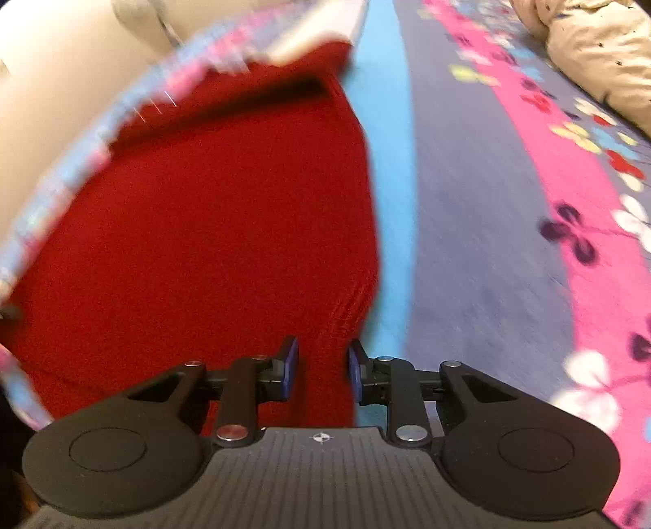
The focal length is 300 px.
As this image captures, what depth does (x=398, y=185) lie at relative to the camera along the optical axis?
0.238m

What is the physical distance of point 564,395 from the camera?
13.0 centimetres

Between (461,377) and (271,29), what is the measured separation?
104.2cm

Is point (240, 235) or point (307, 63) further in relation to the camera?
point (307, 63)

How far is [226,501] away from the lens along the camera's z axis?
3.8 cm

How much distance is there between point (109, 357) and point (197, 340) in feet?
0.274

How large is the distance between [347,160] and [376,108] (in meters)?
0.121

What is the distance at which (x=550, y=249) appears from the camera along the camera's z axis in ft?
0.592

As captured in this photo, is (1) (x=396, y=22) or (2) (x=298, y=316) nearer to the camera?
(2) (x=298, y=316)

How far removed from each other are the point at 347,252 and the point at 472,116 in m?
0.239

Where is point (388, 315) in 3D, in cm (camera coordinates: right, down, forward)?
(4.0, 2.6, 18.2)

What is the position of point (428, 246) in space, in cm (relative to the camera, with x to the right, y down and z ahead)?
(7.3, -1.9, 20.3)

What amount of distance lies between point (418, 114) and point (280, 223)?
20.6 cm

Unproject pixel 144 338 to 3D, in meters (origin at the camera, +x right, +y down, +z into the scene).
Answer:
(-0.123, 0.045, 0.182)

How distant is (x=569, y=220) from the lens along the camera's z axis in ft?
0.623

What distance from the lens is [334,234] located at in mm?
215

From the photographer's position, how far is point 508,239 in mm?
193

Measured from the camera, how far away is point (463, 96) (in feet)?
1.019

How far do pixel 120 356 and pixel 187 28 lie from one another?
2.309 metres

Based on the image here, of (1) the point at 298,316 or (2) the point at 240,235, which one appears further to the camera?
(2) the point at 240,235

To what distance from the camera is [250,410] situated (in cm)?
6.6

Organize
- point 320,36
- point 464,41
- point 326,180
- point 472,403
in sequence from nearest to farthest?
point 472,403 → point 326,180 → point 464,41 → point 320,36

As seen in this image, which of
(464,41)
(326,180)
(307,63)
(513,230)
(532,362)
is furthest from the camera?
(464,41)
